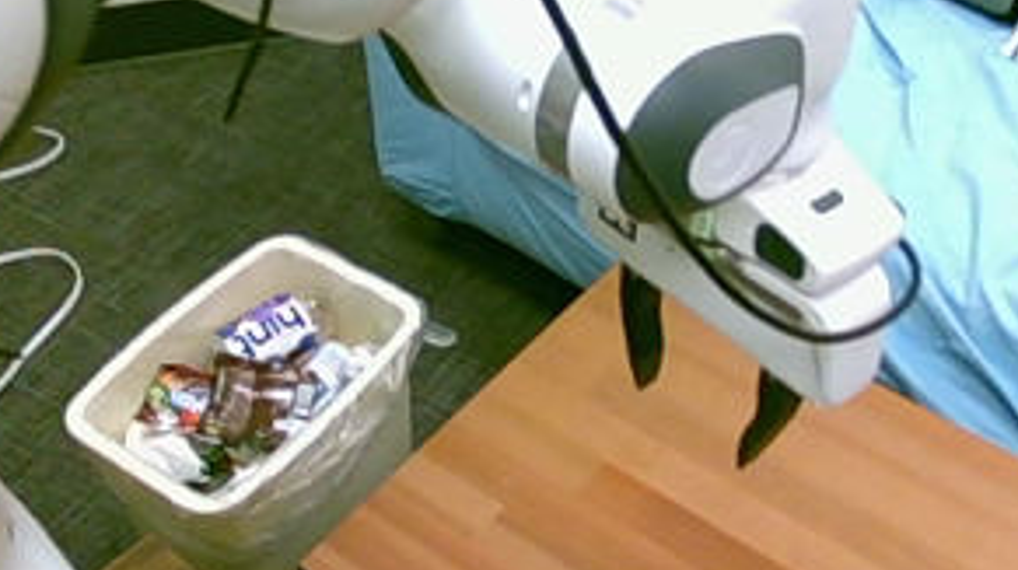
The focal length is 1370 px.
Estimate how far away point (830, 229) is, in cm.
66.0
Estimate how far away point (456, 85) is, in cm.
62.0
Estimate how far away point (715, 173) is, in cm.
58.6
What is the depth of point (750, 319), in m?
0.731
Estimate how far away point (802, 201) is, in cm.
66.7
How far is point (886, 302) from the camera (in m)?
0.690
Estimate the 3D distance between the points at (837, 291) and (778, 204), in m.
0.053
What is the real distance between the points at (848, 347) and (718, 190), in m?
0.139
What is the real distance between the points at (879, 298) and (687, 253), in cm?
11.3
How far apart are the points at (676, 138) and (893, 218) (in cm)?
16.7
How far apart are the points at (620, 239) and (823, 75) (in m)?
0.191
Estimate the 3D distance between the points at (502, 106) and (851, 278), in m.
0.200
